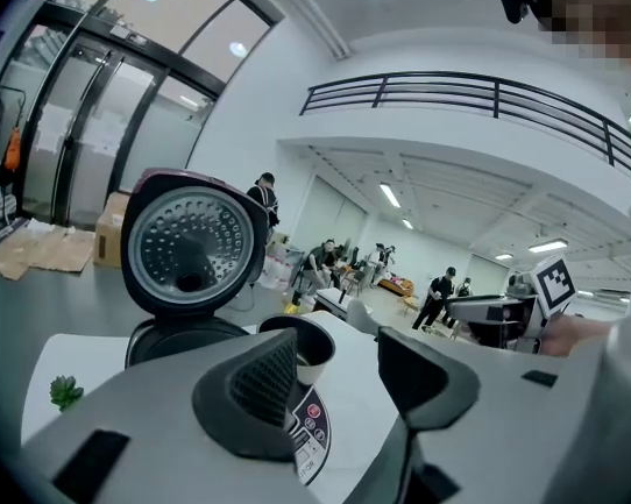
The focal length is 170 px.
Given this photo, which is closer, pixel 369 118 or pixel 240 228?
pixel 240 228

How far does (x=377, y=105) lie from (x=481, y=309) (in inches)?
107.87

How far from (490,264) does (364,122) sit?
560.5 cm

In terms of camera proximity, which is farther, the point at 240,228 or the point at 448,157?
the point at 448,157

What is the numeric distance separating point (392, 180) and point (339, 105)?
177.6cm

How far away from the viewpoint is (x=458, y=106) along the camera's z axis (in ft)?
4.015

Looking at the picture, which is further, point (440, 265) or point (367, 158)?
point (440, 265)

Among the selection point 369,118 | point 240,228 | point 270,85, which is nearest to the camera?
point 240,228

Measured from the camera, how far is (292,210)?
3.741 meters

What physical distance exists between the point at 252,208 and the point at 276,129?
3.253 meters

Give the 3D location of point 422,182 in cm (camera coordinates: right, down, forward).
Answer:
(187.8, -124.8, 264.4)

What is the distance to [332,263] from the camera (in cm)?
395.7

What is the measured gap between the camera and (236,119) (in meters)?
2.271

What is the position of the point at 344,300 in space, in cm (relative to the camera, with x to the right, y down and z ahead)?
(31.2, 55.2, 191.8)

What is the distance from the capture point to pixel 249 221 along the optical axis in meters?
0.344

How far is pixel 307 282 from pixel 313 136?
280.2 centimetres

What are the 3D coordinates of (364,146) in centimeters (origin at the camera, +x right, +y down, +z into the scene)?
(60.4, -135.0, 194.9)

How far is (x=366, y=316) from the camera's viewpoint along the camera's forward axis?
1.250m

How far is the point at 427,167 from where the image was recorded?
210.9 centimetres

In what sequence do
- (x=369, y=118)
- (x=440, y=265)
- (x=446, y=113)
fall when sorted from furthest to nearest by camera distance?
(x=440, y=265), (x=369, y=118), (x=446, y=113)

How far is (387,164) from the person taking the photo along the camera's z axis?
264.0cm

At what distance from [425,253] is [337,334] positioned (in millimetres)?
5138

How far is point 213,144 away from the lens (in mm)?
2251
